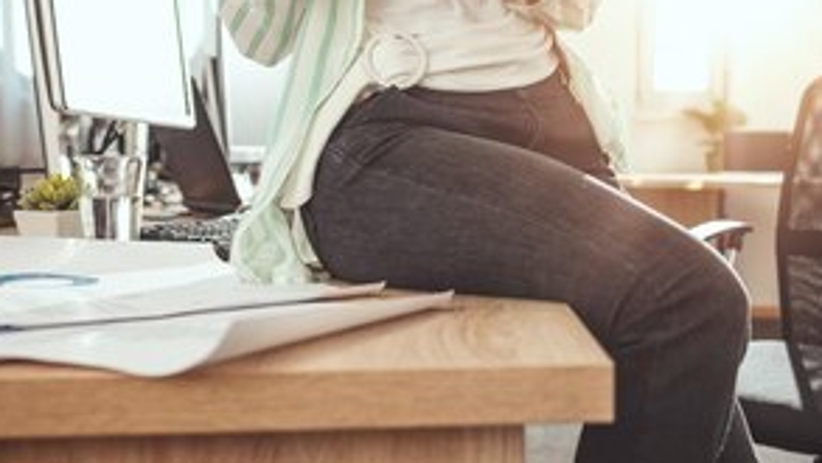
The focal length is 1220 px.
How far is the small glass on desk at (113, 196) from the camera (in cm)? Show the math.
Opposite edges: (109, 151), (109, 240)
Actual size ≈ 11.4 cm
Apparent size = 240 − 151 = 89 px
Distance = focal length × actual size / apparent size = 1220 × 11.4 / 89 = 156.3 cm
